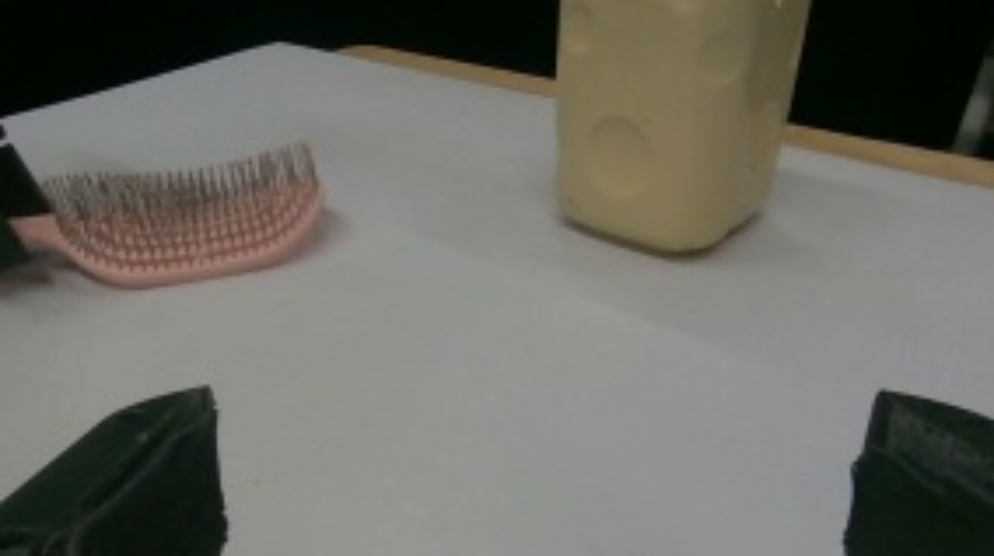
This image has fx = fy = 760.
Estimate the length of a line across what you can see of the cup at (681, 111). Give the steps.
Real size ≈ 9.6 cm
Edge pixels: (558, 111), (789, 111)
Size in the image = 789 - 558 = 231 px
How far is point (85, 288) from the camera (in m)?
0.333
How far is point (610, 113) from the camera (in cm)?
30.6
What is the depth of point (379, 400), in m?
0.260
